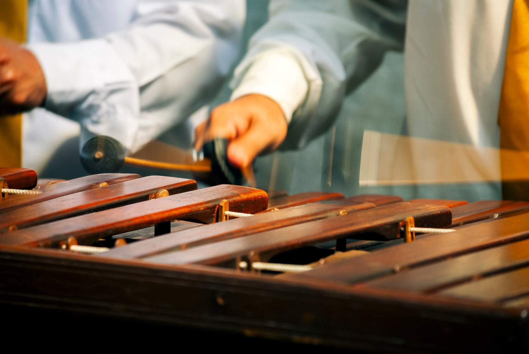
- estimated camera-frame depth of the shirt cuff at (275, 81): 862mm.
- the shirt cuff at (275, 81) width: 75mm.
